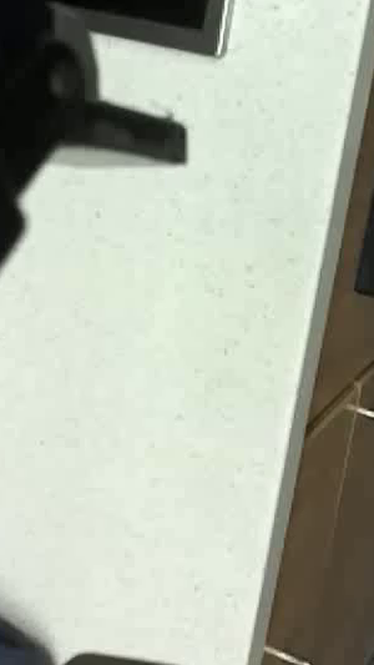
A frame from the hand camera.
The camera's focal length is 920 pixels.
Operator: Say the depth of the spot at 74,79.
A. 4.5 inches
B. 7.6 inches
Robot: A
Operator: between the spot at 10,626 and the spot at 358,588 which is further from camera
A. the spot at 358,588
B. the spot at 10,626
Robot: A
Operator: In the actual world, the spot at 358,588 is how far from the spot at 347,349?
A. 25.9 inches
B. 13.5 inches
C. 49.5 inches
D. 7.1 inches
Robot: B
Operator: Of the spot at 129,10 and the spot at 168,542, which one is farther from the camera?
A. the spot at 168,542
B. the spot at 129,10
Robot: A
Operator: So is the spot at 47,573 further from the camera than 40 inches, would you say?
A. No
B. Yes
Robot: A
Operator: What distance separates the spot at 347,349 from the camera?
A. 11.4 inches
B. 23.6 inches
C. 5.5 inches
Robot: B
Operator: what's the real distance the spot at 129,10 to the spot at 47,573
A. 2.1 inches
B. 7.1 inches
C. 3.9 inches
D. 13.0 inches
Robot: D
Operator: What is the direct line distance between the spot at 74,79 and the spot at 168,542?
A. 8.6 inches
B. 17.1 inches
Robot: B
